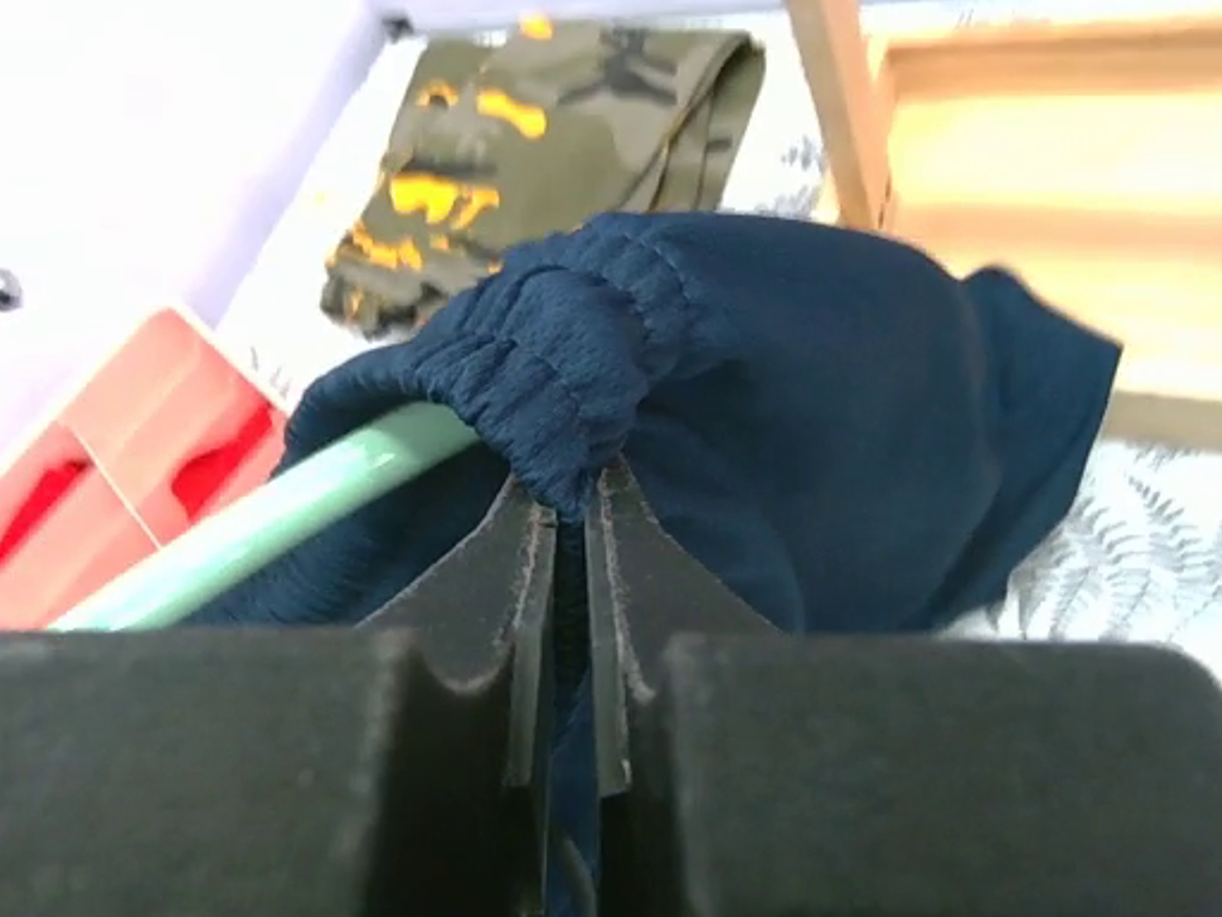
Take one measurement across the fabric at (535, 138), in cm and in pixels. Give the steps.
Physical size ≈ 30.9 cm
Edge pixels: (369, 205), (759, 50)
Size in the image = √((759 - 369)² + (205 - 50)²) = 420 px
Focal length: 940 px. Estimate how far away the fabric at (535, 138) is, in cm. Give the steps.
Distance = focal length · physical size / size in the image = 940 · 30.9 / 420 = 69.2 cm
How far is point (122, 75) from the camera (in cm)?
72.4
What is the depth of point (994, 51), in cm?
55.1
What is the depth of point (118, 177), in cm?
73.1
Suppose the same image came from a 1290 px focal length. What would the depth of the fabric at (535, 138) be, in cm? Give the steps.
Distance = focal length · physical size / size in the image = 1290 · 30.9 / 420 = 94.9 cm
